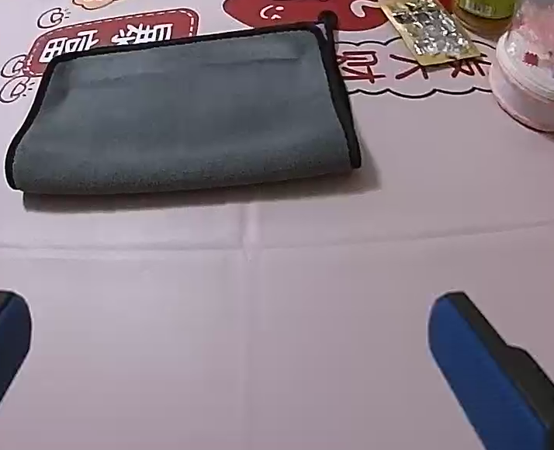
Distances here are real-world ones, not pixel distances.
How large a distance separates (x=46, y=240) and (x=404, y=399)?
301mm

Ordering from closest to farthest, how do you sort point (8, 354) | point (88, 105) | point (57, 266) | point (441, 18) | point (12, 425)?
point (8, 354), point (12, 425), point (57, 266), point (88, 105), point (441, 18)

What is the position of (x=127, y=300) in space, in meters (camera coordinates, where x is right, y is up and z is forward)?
(-0.108, -0.058, 0.335)

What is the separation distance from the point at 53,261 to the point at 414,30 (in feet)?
1.348

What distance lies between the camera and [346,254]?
34.6 cm

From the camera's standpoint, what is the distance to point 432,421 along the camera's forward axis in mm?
283

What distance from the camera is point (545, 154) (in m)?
0.377

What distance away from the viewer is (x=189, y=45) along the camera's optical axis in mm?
455

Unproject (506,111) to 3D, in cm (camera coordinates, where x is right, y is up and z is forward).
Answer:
(21.7, 9.9, 39.9)

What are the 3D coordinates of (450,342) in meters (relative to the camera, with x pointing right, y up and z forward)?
(0.041, -0.029, 0.105)

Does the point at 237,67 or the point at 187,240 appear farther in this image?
the point at 237,67

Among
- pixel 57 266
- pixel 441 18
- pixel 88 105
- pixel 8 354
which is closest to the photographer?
pixel 8 354

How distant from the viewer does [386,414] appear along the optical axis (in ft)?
0.945

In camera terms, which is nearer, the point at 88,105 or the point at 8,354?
the point at 8,354

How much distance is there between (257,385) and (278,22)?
1.219 ft

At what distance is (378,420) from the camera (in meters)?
0.287

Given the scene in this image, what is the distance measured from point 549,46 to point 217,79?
313 mm

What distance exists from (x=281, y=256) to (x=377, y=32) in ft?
0.899

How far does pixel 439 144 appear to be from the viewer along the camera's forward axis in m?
0.389

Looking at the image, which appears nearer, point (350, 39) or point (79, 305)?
point (79, 305)

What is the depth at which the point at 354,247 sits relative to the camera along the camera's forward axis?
0.349 m

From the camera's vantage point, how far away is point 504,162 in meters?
0.376

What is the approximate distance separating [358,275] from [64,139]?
277 mm
